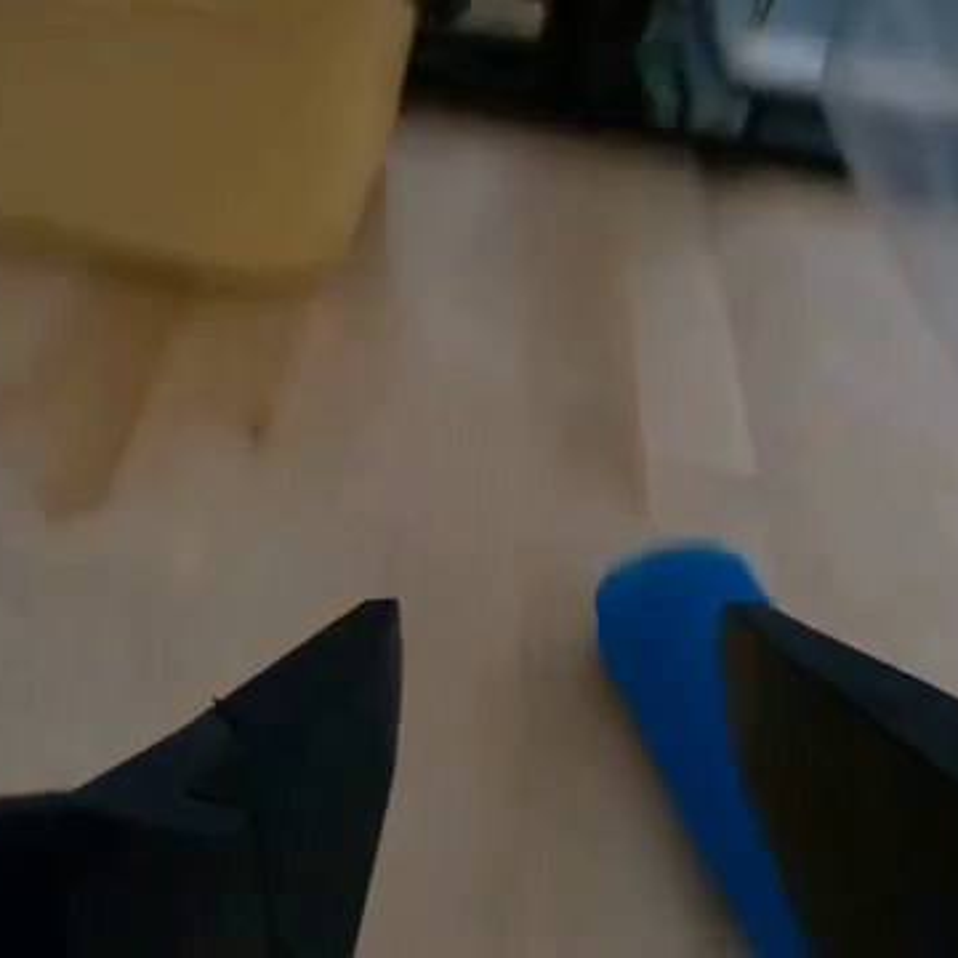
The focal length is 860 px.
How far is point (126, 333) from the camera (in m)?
0.315
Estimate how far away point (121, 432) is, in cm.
28.5
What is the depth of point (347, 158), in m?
0.306
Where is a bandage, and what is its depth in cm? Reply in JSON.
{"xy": [701, 706], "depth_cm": 22.9}
